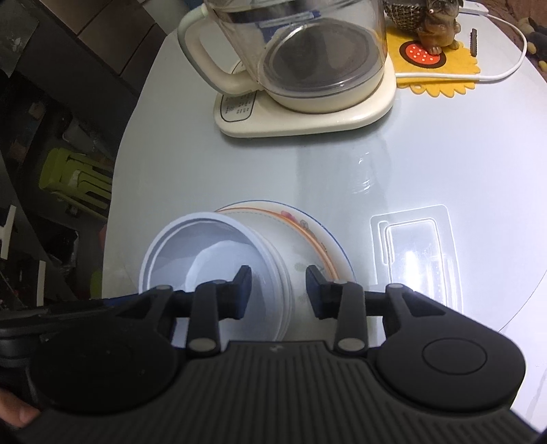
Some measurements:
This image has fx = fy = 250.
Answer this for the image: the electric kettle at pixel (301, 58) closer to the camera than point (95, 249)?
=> Yes
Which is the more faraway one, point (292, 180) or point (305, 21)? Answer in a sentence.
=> Of the two, point (292, 180) and point (305, 21), the farther is point (292, 180).
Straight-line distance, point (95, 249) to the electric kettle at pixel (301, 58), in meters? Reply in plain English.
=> Straight-line distance, point (95, 249) to the electric kettle at pixel (301, 58): 1.857 metres.
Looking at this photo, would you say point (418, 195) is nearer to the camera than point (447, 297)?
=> No
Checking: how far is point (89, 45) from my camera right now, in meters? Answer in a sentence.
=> In this image, the depth of point (89, 45) is roughly 0.717 metres.
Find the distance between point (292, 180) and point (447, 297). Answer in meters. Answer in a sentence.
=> The distance separating point (292, 180) and point (447, 297) is roughly 0.196 metres.
